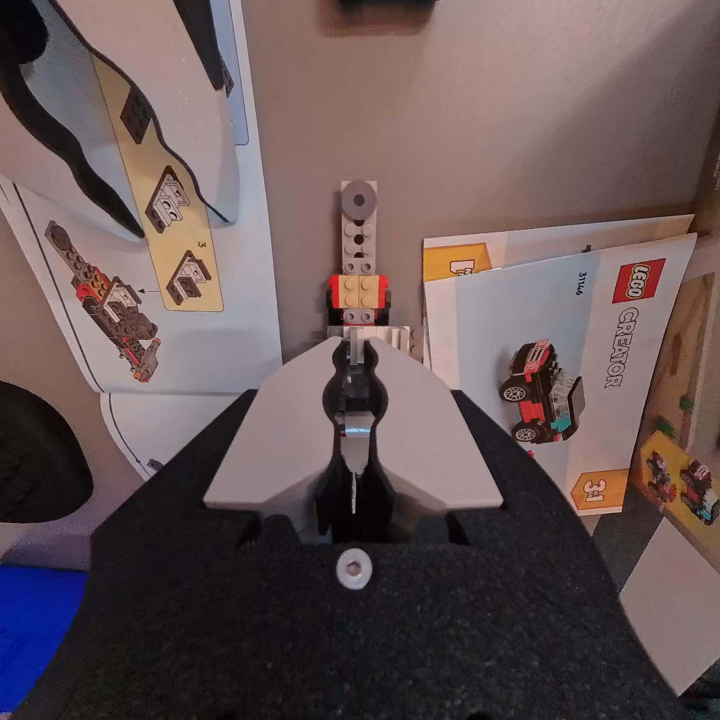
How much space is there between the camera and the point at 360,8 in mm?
115

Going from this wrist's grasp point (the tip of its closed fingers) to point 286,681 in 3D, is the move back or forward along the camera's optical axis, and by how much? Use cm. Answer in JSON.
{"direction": "back", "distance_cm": 10.6}

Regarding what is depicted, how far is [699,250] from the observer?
0.461 ft

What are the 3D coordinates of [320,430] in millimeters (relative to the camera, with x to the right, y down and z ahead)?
(-11, 19, 81)

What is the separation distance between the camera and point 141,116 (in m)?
0.132

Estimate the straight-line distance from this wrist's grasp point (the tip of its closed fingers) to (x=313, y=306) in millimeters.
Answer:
40

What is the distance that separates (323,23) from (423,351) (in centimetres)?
14.9

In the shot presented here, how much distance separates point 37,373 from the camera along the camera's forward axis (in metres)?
0.193

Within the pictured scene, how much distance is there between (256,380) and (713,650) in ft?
1.790

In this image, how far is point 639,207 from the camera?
0.142m

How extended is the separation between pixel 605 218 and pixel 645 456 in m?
0.152

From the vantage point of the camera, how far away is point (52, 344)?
184 millimetres

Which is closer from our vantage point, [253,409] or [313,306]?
[253,409]

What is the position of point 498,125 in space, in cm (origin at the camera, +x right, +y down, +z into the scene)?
(5.9, -10.1, 13.0)

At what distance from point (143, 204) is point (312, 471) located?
159 mm

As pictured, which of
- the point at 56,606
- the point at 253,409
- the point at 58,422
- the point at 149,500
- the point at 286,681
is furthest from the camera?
the point at 56,606

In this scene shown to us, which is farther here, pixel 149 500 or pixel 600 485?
pixel 600 485

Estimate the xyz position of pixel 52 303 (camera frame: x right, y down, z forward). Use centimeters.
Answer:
(-17.4, -3.2, 17.1)

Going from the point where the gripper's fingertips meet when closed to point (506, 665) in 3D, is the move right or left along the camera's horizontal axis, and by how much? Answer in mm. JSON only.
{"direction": "right", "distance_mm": 22}

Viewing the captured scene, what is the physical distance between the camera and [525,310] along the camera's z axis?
0.162 m

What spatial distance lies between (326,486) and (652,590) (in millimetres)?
389

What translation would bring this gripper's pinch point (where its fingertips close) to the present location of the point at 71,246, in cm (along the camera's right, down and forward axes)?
(-14.9, -5.1, 1.3)

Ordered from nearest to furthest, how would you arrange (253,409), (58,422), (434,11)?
(253,409), (434,11), (58,422)

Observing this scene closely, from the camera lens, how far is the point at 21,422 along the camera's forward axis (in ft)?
0.634

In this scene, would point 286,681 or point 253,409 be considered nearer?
point 286,681

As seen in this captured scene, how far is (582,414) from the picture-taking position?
192 mm

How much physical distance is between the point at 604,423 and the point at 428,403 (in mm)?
173
